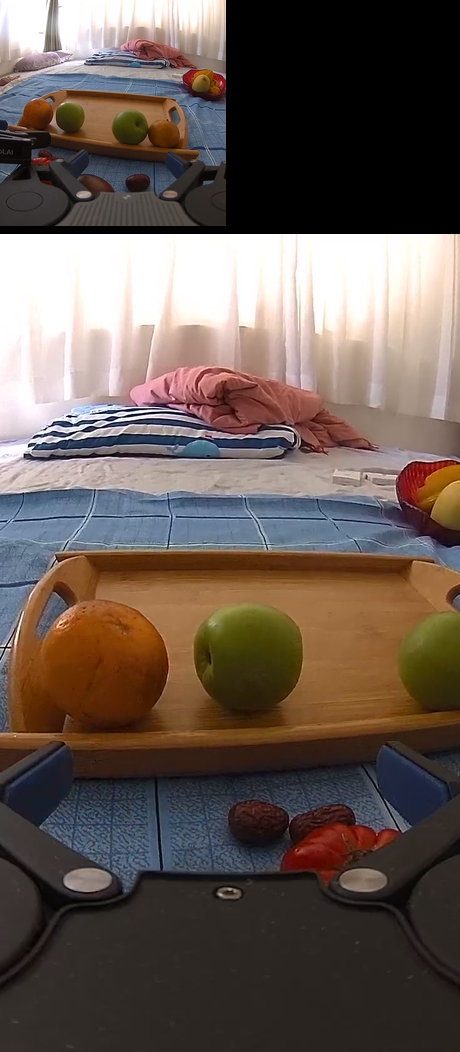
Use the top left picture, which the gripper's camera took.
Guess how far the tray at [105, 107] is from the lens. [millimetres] Estimated at 390 millimetres.
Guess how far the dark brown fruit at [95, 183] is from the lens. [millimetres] Estimated at 137 millimetres.
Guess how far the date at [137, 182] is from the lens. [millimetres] Estimated at 164 millimetres.
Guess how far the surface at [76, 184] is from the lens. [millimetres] Estimated at 64 millimetres.
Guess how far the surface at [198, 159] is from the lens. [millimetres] Estimated at 207 millimetres.
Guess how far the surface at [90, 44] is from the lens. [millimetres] Estimated at 1649 millimetres.
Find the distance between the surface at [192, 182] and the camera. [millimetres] Somewhere near 60 millimetres.
